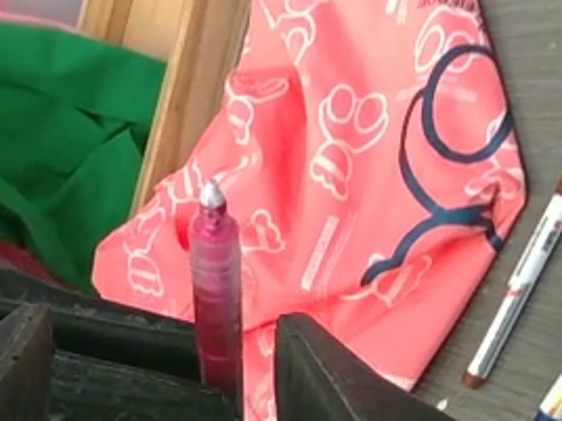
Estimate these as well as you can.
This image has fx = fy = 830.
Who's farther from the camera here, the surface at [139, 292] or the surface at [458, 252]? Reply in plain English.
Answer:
The surface at [139, 292] is deeper.
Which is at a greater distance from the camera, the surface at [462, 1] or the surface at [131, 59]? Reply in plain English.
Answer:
the surface at [131, 59]
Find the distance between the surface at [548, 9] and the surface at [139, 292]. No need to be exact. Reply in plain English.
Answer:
29 centimetres or so.
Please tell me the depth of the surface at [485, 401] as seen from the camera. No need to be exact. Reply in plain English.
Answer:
It's about 41 centimetres away.
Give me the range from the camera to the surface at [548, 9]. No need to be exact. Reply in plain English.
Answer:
I'd estimate 43 centimetres.
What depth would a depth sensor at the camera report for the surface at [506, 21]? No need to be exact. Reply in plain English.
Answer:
45 centimetres.
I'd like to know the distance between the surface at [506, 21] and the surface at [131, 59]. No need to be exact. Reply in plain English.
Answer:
Close to 34 centimetres.
